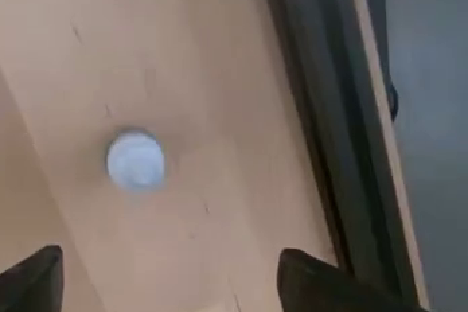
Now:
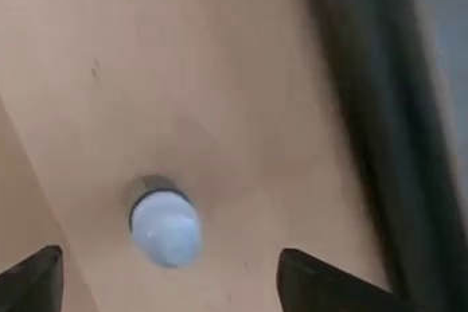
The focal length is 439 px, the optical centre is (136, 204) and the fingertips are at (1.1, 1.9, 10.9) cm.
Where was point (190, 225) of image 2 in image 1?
[156, 158]
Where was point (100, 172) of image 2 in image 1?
[80, 121]
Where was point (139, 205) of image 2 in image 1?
[113, 143]
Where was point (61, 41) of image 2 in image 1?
[46, 2]
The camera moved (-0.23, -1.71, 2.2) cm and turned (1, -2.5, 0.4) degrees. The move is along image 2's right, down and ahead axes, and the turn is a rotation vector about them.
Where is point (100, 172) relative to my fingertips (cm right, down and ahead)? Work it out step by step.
Match in image 1: (80, 121)
Lens distortion: small
Without the rotation = (80, 121) rotated by (-1, 2.5, -0.4) degrees = (99, 130)
Disparity in y = 130 - 172 = -42 px
Pixels from centre = 130 - 204 = -74 px
Depth = (focal length × move down - pixels from centre × move ahead) / disparity = (439 × (-1.71) - (-74) × 2.2) / (-42) = (-750.69 - (-162.8)) / (-42) = -587.89 / (-42) = 14.0 cm
Right of the camera = (x - centre x) × depth / focal length = (100 - 136) × 14.0 / 439 = -1.1 cm
Down from the camera = (y - centre y) × depth / focal length = (172 - 204) × 14.0 / 439 = -1.0 cm
From the fingertips = (right, down, depth) - fingertips = (-1.1, -1.0, 14.0) - (1.1, 1.9, 10.9) = (-2.2, -2.9, 3.1) cm
If I closed now, would that point be between the fingertips? no
